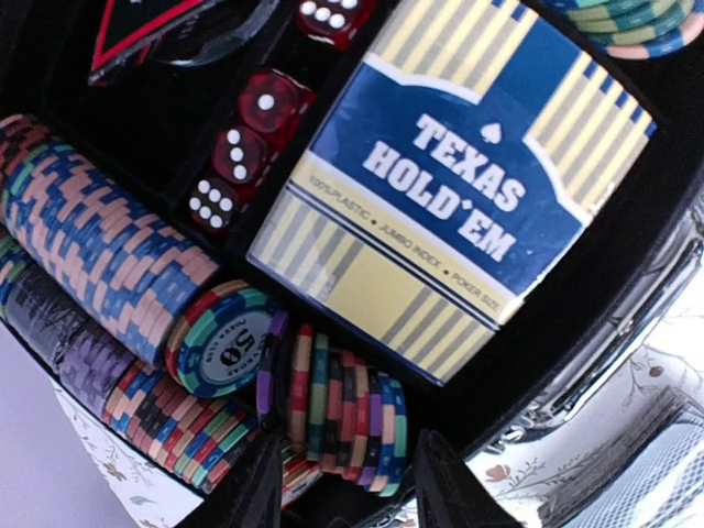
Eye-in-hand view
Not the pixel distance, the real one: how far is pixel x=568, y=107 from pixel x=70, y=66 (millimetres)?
The distance separating pixel x=568, y=107 and pixel x=70, y=66 is roughly 150 millimetres.
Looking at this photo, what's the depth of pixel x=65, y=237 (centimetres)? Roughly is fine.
Seen from the camera, pixel x=65, y=237 lies at a depth of 8 centimetres.
